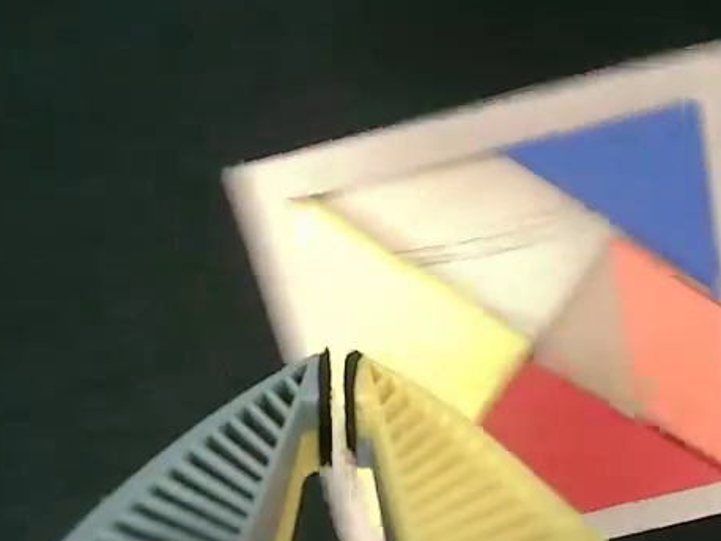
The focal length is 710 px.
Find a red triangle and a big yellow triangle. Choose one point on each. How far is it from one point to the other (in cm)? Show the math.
Red triangle: pixel (600, 456), depth ≈ 19.3 cm
Big yellow triangle: pixel (384, 310), depth ≈ 17.8 cm
Difference in the image plane ≈ 7.1 cm
Depth difference = 19.3 - 17.8 = 1.5 cm
Total distance = sqrt(difference in the image plane^2 + depth difference^2) = sqrt(7.1^2 + 1.5^2) = 7.3 cm
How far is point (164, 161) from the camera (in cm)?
17.5
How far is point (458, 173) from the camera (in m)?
0.175
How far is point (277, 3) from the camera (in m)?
0.166
